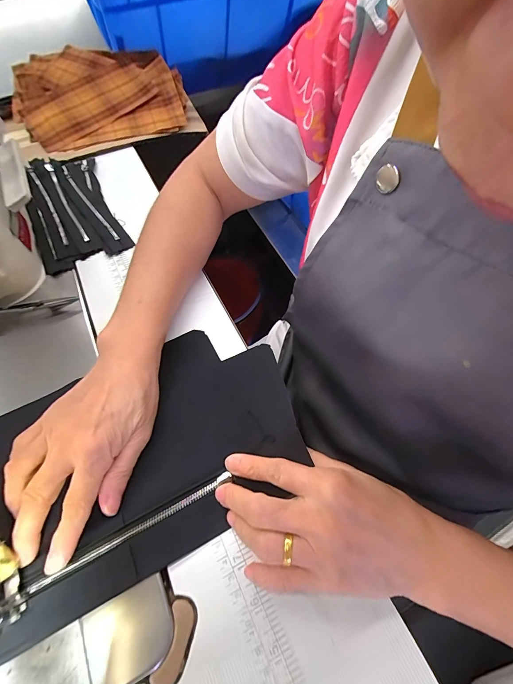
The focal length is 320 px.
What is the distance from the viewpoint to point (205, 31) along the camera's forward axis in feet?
1.731

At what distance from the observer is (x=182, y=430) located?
0.248 meters

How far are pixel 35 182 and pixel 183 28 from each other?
0.350 metres

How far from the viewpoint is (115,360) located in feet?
0.814

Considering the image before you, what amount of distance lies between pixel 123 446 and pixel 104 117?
0.490 m

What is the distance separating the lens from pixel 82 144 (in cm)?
45.7

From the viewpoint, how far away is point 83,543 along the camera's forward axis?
219 millimetres

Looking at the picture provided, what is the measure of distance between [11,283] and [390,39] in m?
0.368

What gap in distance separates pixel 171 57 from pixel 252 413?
0.636 m

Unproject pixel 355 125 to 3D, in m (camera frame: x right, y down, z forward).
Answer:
(0.066, -0.142, 0.207)

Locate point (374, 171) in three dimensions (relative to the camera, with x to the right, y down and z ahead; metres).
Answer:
(0.072, -0.103, 0.191)

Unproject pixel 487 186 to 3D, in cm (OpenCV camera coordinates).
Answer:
(5.9, -3.9, 7.9)

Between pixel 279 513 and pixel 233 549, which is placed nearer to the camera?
pixel 279 513

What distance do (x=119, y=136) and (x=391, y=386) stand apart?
0.501 metres

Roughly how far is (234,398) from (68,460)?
0.395 feet

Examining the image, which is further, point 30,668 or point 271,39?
point 271,39

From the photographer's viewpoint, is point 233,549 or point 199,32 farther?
point 199,32

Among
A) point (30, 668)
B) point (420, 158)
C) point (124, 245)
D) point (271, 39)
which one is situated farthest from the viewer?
point (271, 39)

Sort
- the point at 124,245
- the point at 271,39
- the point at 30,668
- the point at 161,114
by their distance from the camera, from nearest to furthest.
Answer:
the point at 30,668 → the point at 124,245 → the point at 161,114 → the point at 271,39

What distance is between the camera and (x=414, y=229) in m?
0.178

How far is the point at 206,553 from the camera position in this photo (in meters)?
0.215

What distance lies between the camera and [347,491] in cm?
19.0

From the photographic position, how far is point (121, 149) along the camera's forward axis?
0.458 m
